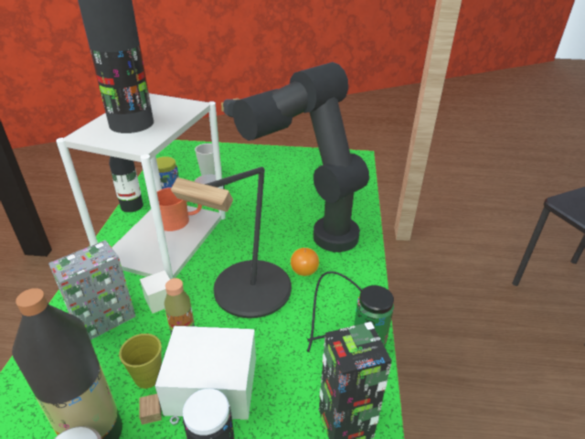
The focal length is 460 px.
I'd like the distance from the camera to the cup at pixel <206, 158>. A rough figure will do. 130cm
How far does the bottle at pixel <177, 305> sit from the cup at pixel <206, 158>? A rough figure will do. 60cm
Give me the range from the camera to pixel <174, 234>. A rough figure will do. 112cm
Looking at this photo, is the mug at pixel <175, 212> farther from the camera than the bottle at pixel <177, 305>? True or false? True
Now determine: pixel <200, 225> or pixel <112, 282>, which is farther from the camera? Pixel <200, 225>
